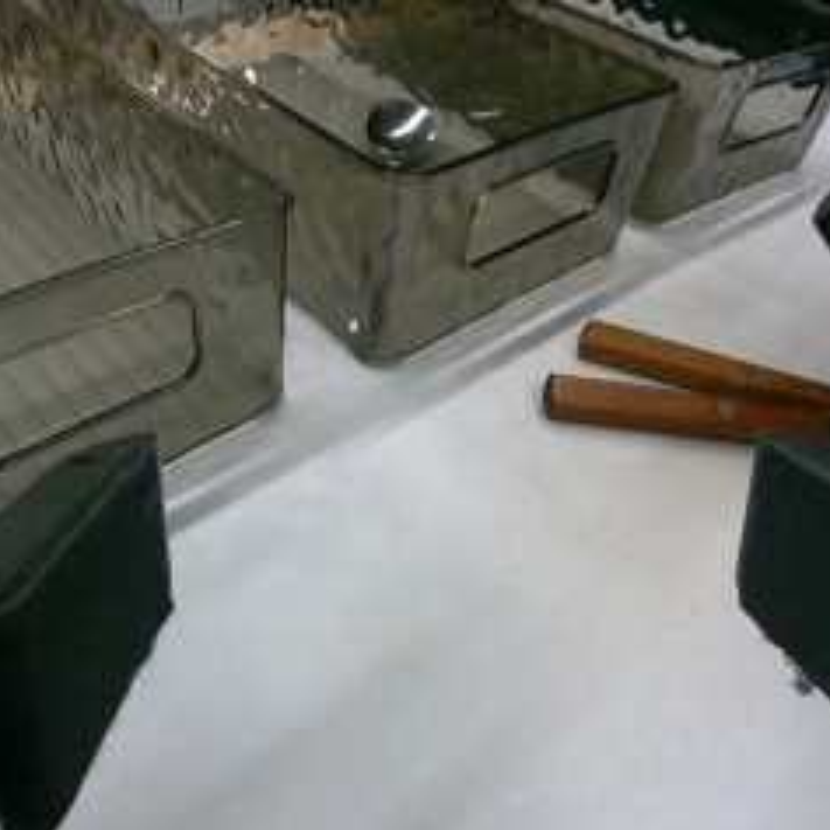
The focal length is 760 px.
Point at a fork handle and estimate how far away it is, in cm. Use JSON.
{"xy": [583, 400], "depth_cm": 26.1}
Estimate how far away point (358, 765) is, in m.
0.177
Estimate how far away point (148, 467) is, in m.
0.092
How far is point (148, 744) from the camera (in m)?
0.175
